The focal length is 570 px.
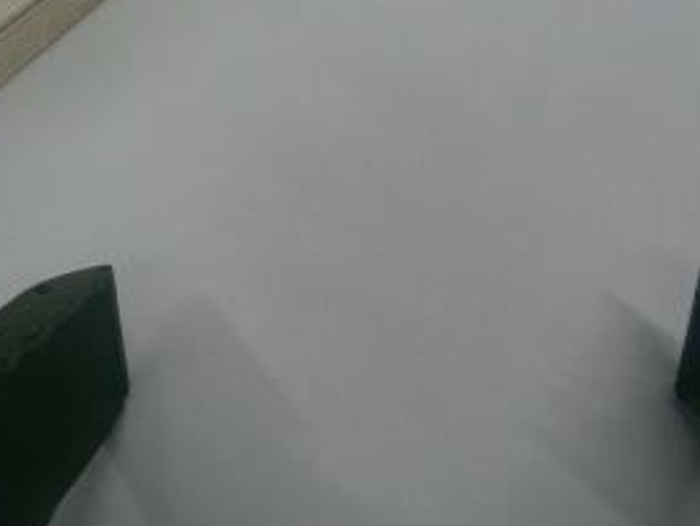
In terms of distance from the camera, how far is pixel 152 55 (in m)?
0.130

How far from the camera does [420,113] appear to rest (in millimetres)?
124

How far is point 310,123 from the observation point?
4.80 inches

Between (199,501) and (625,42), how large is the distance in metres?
0.135

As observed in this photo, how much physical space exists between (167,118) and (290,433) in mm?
72

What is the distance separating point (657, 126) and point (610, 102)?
0.037 ft

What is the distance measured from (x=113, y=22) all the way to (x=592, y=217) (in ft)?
0.389

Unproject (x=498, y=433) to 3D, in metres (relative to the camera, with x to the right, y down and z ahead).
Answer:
(0.025, 0.029, 0.096)

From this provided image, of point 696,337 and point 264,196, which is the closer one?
point 696,337

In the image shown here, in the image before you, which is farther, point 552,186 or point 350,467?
point 552,186

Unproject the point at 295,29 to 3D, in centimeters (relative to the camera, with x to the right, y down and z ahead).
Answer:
(-1.3, -5.6, 13.4)

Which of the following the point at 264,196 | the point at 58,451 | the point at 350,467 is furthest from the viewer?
the point at 264,196

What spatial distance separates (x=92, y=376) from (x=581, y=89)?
0.115m

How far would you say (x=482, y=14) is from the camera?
0.449ft

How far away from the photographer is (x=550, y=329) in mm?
103

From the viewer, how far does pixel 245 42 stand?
132 mm

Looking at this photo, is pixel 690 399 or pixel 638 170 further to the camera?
pixel 638 170

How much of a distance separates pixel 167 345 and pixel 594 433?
7.5 cm

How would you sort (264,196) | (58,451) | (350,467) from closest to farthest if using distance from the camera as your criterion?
(58,451), (350,467), (264,196)

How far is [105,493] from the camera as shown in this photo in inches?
3.57

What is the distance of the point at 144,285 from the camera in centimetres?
10.5

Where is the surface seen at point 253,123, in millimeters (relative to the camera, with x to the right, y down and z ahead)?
(-21, -30, 122)

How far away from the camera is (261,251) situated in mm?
109
